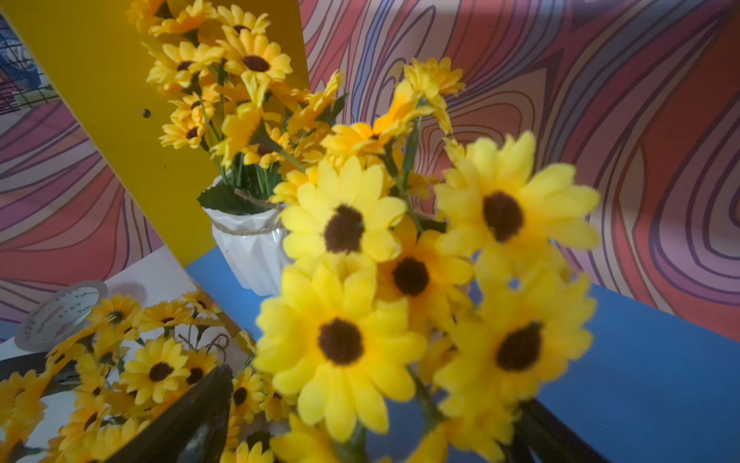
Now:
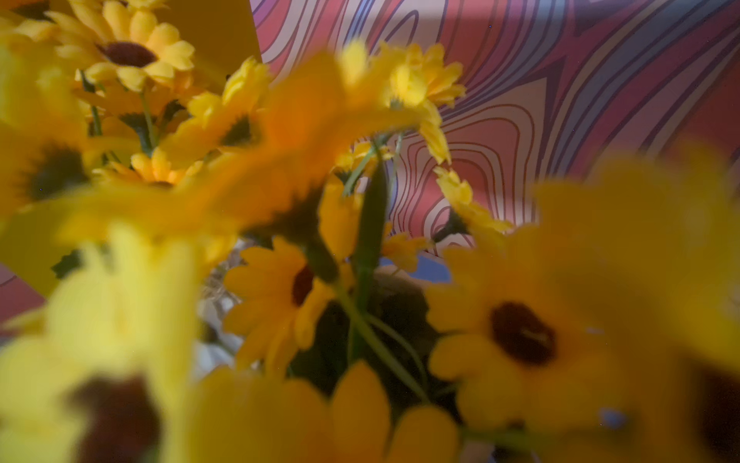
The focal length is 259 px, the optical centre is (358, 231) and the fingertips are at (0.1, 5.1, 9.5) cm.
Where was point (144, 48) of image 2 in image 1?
[262, 59]
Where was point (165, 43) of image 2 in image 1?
[273, 55]
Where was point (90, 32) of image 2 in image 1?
[236, 50]
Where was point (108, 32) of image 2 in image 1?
[243, 50]
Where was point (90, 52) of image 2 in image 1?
[239, 64]
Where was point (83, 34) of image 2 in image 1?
[234, 52]
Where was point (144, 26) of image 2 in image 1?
[261, 44]
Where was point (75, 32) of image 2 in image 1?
[231, 51]
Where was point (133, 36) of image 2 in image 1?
[255, 51]
